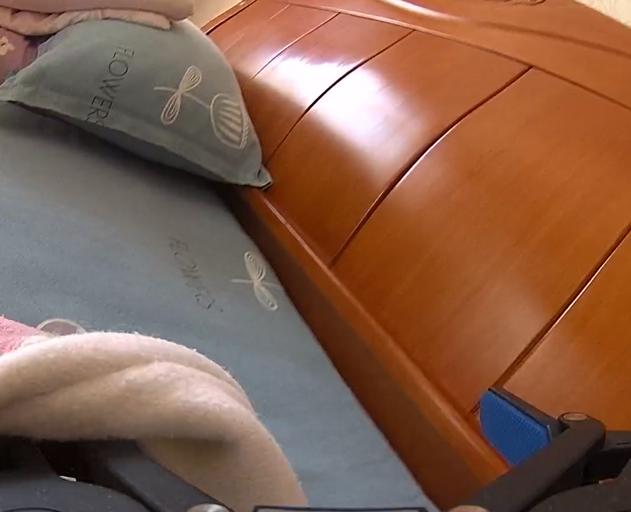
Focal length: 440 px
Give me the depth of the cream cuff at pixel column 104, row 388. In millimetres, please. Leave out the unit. 77
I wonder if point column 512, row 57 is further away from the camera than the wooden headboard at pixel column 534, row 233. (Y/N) Y
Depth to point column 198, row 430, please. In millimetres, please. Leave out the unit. 86
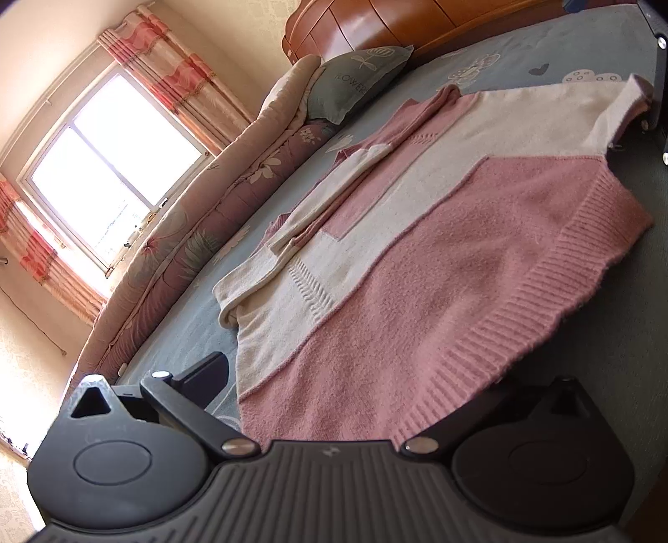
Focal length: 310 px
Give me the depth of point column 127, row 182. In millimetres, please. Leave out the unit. 2114
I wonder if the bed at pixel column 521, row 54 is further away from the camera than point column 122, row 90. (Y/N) N
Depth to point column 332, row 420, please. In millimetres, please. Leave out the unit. 166
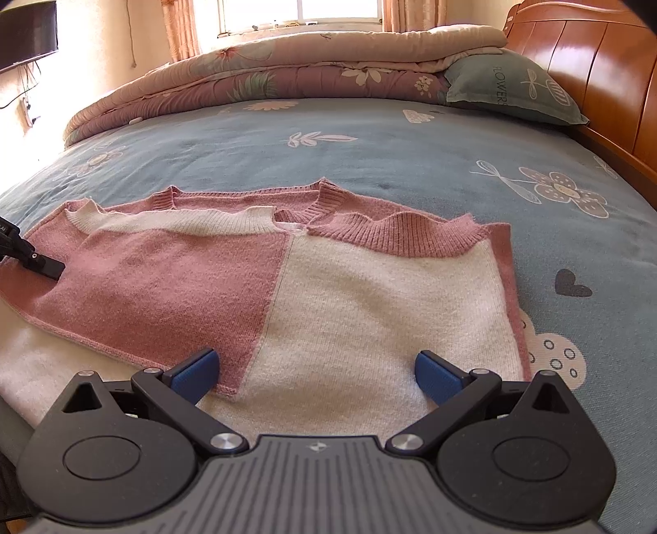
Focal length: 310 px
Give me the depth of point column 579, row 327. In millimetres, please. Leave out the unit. 157
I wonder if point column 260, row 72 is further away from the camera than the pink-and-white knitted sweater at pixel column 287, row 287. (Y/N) Y
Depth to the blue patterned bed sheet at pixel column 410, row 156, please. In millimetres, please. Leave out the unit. 378
